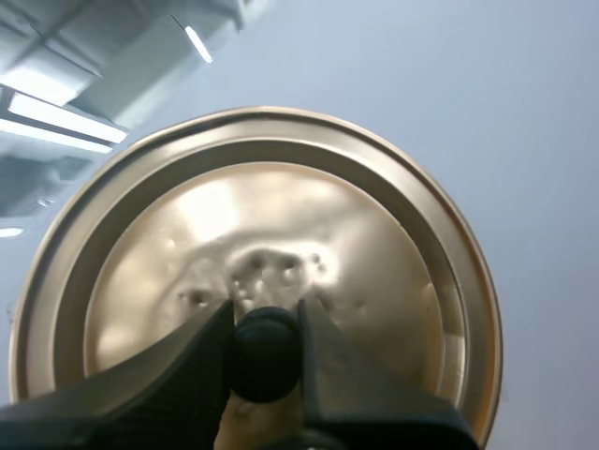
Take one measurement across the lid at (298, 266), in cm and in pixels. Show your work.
Physical size ≈ 16.6 cm
Opposite edges: (43, 243), (492, 285)
Size in pixels = sqrt((492 - 43)^2 + (285 - 243)^2) = 451 px
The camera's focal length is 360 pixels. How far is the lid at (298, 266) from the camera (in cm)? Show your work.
Depth = focal length * physical size / size in pixels = 360 * 16.6 / 451 = 13.3 cm
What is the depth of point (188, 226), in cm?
13.9
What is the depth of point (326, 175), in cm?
14.3
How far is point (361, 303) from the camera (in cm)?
13.7
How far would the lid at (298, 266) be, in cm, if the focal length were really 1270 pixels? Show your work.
Depth = focal length * physical size / size in pixels = 1270 * 16.6 / 451 = 46.7 cm
